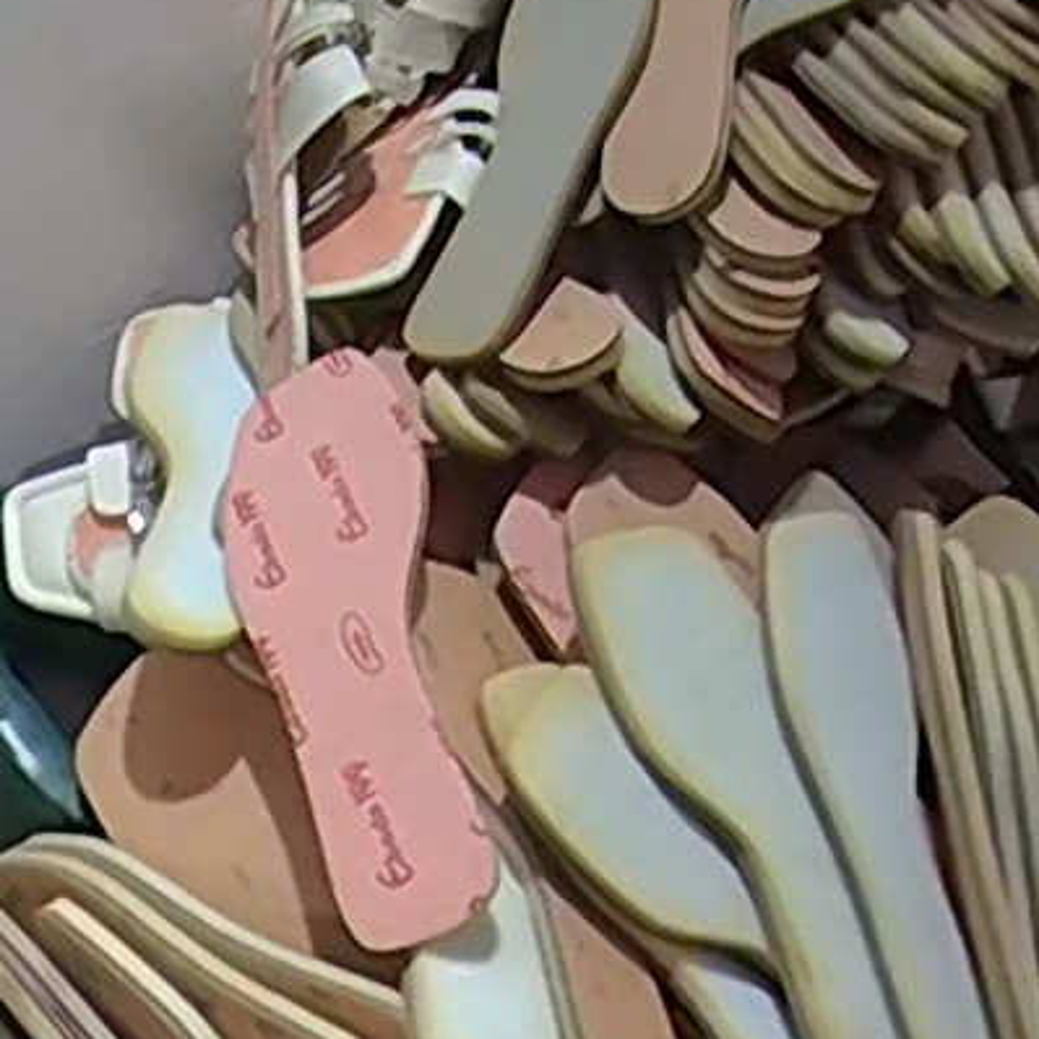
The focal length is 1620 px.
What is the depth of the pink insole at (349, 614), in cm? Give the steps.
Opposite edges: (300, 369), (402, 953)
Actual size ~ 22.5 cm
Size in pixels = sqrt((402 - 300)**2 + (953 - 369)**2) = 593 px
Distance = focal length * actual size / size in pixels = 1620 * 22.5 / 593 = 61.5 cm
